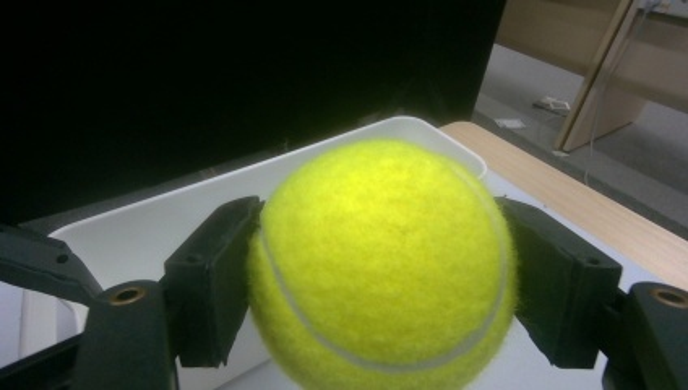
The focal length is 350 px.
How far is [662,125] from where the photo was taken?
5.769 ft

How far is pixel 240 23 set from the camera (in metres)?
1.004

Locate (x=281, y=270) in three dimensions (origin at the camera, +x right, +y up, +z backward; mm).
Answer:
(-13, -16, -78)

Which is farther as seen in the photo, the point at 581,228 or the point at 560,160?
the point at 560,160

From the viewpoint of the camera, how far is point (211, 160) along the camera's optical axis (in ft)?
4.228

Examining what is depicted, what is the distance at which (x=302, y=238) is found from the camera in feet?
0.248

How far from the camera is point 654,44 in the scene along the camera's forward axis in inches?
48.09

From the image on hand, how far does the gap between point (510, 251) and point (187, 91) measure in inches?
45.52

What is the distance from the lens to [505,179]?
1.289ft

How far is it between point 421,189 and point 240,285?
0.151ft

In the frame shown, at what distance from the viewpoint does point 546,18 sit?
1464mm

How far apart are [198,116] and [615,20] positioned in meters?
1.499

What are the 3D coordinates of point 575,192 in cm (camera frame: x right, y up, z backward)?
(27.2, 0.4, -40.9)

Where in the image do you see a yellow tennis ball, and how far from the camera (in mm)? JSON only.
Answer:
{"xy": [382, 260], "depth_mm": 73}

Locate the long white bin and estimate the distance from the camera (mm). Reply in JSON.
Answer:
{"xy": [161, 221], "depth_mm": 232}

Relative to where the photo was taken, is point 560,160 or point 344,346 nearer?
point 344,346

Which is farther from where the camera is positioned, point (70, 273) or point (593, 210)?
point (593, 210)

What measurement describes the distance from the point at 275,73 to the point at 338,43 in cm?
24.0

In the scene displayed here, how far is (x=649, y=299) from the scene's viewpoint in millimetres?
62
